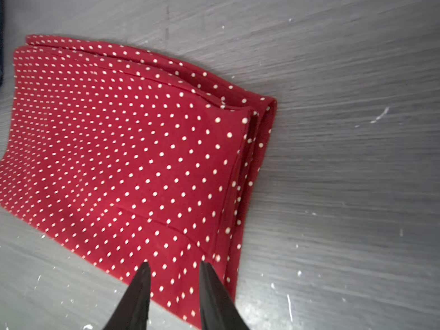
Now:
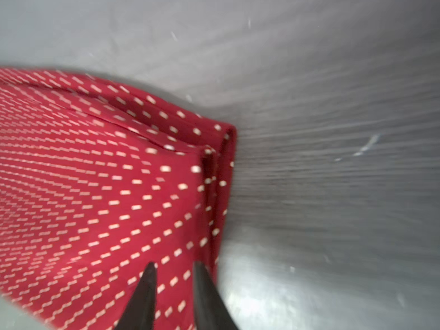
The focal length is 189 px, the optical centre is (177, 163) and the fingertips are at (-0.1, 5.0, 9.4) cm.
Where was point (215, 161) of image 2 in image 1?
[258, 125]
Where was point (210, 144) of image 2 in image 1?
[256, 109]
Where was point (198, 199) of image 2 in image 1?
[240, 145]
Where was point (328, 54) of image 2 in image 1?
[353, 46]
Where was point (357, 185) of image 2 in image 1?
[370, 146]
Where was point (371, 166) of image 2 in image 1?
[382, 131]
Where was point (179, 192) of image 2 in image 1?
[225, 141]
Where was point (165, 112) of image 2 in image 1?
[217, 84]
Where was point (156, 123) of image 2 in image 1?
[210, 91]
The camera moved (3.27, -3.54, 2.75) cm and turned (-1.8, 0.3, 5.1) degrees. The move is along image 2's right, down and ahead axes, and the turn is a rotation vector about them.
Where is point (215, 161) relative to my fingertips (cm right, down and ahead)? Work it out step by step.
Match in image 1: (258, 125)
Lens distortion: small
With the camera's turn undone = (258, 125) rotated by (1.8, -0.3, -5.1) degrees = (253, 112)
Shift in y = 112 - 161 = -49 px
Pixels from centre = 112 - 163 = -51 px
Depth = (focal length × move down - pixels from centre × move ahead) / shift = (189 × (-3.54) - (-51) × 2.75) / (-49) = (-669.06 - (-140.25)) / (-49) = -528.81 / (-49) = 10.8 cm
Right of the camera = (x - centre x) × depth / focal length = (215 - 177) × 10.8 / 189 = 2.2 cm
Down from the camera = (y - centre y) × depth / focal length = (161 - 163) × 10.8 / 189 = -0.1 cm
Offset = (right, down, depth) - fingertips = (2.2, -0.1, 10.8) - (-0.1, 5.0, 9.4) = (2.3, -5.1, 1.4) cm
Between the fingers? no
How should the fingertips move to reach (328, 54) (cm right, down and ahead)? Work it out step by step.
Match in image 1: (353, 46)
Lens distortion: small
With the camera's turn undone = (353, 46) rotated by (1.8, -0.3, -5.1) degrees = (343, 23)
Shift in y = 23 - 54 = -31 px
Pixels from centre = 23 - 163 = -140 px
Depth = (focal length × move down - pixels from centre × move ahead) / shift = (189 × (-3.54) - (-140) × 2.75) / (-31) = (-669.06 - (-385)) / (-31) = -284.06 / (-31) = 9.2 cm
Right of the camera ≈ 7.4 cm
Down from the camera ≈ -5.0 cm
Offset = (right, down, depth) - fingertips = (7.4, -5.0, 9.2) - (-0.1, 5.0, 9.4) = (7.5, -10.0, -0.2) cm
Between the fingers? no
